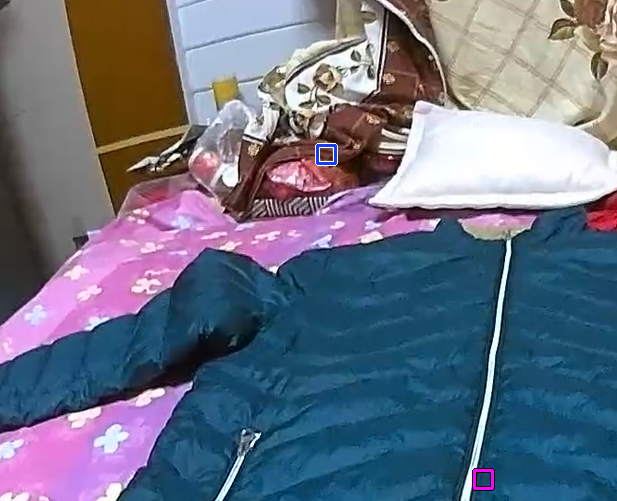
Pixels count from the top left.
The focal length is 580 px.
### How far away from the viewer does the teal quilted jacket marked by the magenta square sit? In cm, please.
About 33.9 cm from the camera.

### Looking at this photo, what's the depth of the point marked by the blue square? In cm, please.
Its depth is about 114.7 cm.

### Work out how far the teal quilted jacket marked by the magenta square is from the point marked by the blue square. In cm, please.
My estimate is 88.1 cm.

